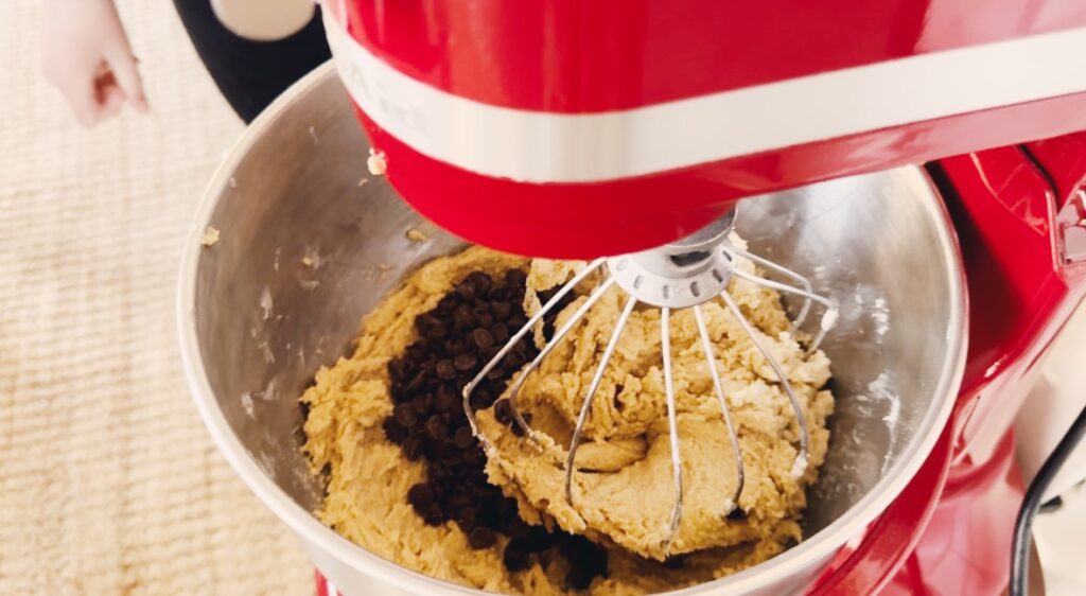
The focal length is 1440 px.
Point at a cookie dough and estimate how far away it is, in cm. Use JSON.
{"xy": [606, 456], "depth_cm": 49.7}
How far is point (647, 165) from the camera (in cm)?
30.8
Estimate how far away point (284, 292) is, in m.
0.50
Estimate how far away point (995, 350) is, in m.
0.43
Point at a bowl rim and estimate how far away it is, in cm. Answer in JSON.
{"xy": [442, 588], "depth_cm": 36.7}
